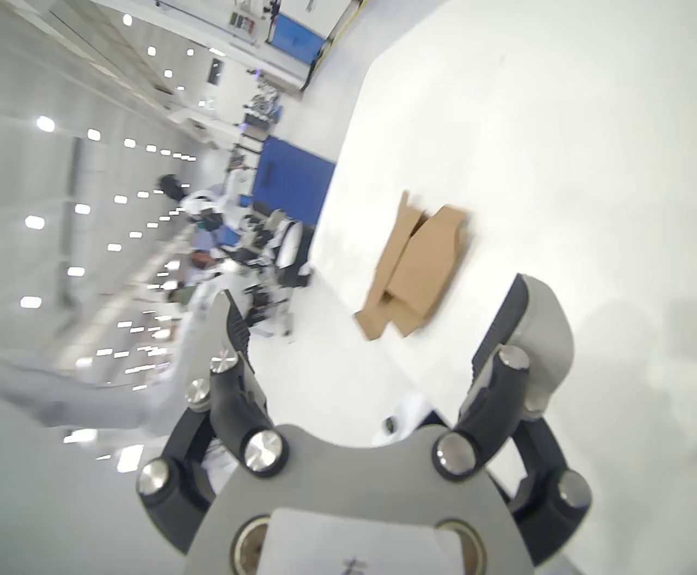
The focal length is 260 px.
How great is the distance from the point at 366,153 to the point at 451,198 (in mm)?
338

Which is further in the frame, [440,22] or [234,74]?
[234,74]

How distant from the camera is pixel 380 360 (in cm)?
151.5

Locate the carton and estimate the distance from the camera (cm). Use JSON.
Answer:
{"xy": [416, 267], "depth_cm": 33.8}

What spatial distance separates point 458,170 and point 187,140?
7757 millimetres

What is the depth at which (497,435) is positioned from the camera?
0.064m

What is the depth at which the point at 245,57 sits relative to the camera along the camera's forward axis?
14.865 ft

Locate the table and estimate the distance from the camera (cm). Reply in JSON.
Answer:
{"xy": [517, 109], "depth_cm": 28.5}

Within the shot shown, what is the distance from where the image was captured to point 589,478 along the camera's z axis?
0.168 meters

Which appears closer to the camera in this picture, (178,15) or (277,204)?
(277,204)

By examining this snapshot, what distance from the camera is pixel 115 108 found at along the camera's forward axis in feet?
15.331

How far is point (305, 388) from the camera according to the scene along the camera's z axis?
2.284 meters

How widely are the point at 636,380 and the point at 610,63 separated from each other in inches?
10.33

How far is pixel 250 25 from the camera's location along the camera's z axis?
4.398 metres

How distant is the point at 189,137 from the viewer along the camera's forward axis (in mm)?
6036

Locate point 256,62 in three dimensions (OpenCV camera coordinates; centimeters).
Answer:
(-189.4, -397.4, 465.0)

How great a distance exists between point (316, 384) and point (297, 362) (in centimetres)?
53.1

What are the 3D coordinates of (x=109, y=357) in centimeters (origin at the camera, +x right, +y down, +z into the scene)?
(-483.5, 158.1, 473.0)

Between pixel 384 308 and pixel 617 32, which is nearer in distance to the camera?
pixel 617 32
